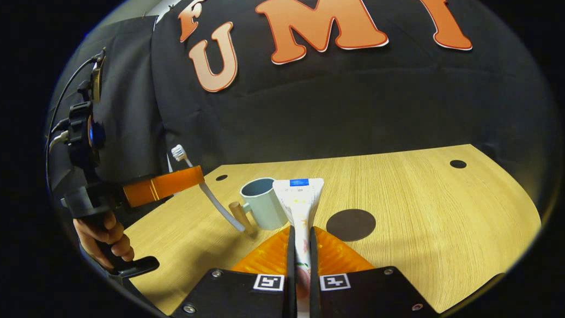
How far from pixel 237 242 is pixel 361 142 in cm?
45.7

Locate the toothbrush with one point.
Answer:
(211, 196)

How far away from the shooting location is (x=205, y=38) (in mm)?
512

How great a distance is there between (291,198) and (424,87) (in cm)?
48.2

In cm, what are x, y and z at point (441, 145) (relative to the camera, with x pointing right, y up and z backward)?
(50.0, 4.3, -37.8)

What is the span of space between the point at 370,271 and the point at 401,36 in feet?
1.771

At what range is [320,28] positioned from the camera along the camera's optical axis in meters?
0.346

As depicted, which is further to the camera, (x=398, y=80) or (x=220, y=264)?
(x=398, y=80)

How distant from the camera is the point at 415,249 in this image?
162mm

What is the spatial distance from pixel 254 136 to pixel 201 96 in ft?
1.102

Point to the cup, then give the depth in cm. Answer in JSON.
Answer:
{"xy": [263, 201], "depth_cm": 28.5}

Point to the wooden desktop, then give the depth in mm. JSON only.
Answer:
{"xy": [429, 208], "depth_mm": 221}

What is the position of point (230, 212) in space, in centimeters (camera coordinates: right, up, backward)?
(-13.4, -15.3, -40.8)

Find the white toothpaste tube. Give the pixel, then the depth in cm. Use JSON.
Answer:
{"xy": [300, 199], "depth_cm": 14.5}

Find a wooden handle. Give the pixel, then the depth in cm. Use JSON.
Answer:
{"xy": [241, 216], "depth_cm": 26.7}

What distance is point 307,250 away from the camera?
10.5cm

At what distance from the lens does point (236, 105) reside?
623mm

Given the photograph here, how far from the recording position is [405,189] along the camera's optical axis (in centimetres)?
30.0

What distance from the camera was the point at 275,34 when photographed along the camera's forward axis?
16.06 inches

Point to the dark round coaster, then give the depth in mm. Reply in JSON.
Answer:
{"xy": [351, 225], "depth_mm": 267}

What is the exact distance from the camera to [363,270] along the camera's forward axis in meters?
0.064

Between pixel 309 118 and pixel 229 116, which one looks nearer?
pixel 309 118

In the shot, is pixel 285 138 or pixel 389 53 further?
pixel 285 138
